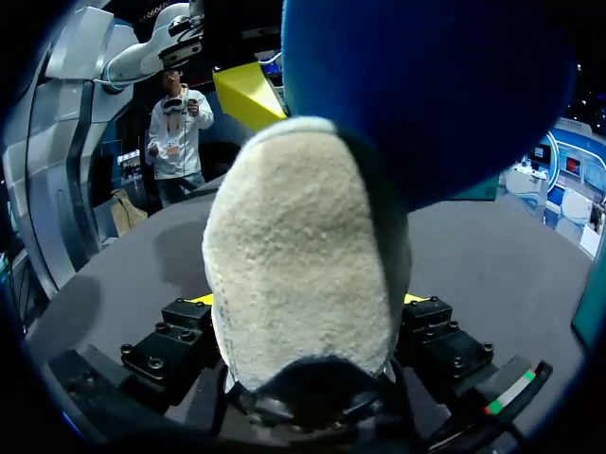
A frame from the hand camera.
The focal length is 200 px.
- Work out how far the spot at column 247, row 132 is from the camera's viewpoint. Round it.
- roughly 236cm
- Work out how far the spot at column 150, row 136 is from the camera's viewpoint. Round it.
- roughly 115cm
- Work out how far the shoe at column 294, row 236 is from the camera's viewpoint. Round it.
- roughly 5cm
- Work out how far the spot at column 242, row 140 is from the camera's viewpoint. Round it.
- roughly 238cm
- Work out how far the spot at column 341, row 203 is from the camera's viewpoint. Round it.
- roughly 5cm
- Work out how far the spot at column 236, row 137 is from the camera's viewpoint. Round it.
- roughly 236cm
